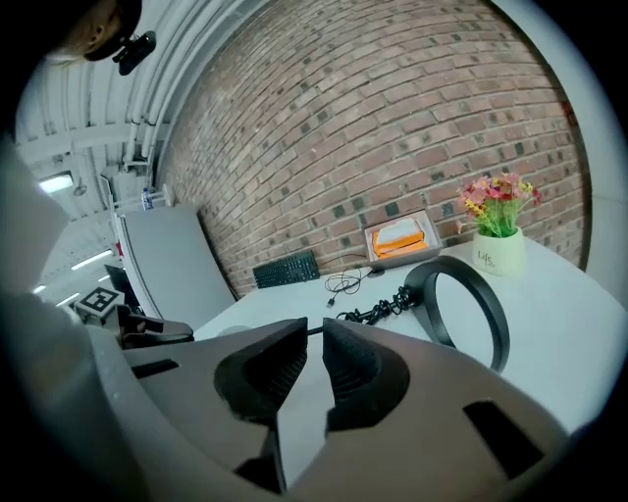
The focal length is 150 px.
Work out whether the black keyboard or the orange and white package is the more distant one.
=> The black keyboard.
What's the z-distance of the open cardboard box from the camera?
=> Around 0.313 m.
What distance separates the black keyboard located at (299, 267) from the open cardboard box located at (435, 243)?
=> Around 0.503 m.
